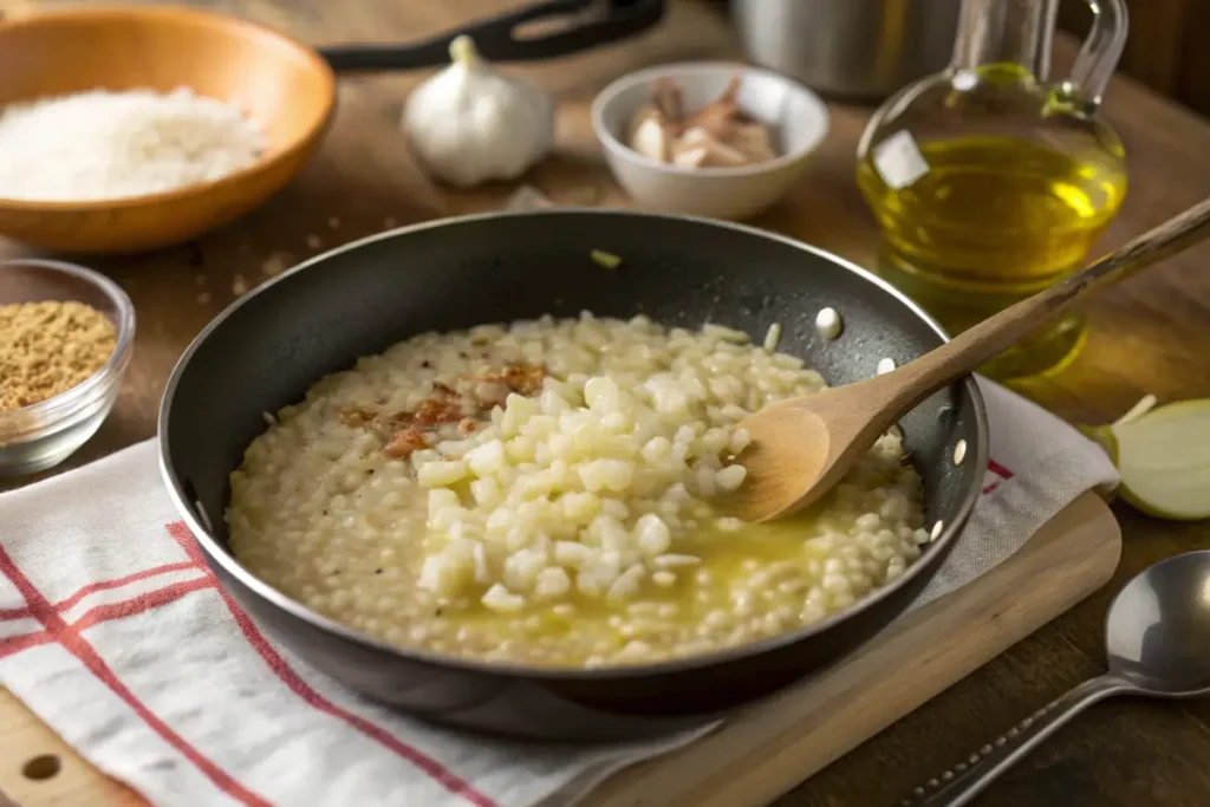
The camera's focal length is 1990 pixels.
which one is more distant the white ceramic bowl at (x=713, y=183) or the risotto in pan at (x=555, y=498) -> white ceramic bowl
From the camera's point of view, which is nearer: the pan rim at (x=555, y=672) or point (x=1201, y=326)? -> pan rim at (x=555, y=672)
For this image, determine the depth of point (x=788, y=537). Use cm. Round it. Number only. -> 64
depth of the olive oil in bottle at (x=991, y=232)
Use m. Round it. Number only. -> 0.75
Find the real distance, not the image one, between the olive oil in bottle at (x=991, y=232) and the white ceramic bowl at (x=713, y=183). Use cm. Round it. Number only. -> 13
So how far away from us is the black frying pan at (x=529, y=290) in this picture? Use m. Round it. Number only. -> 0.75
